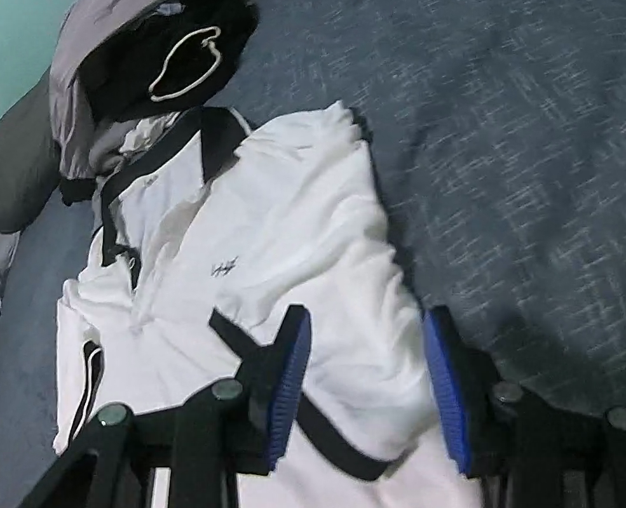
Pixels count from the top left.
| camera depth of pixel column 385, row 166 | 0.221m. |
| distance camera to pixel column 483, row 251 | 0.166m. |
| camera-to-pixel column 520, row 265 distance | 0.153m. |
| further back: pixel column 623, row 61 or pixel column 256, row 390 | Pixel column 623, row 61. |
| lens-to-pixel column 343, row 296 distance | 0.191m. |
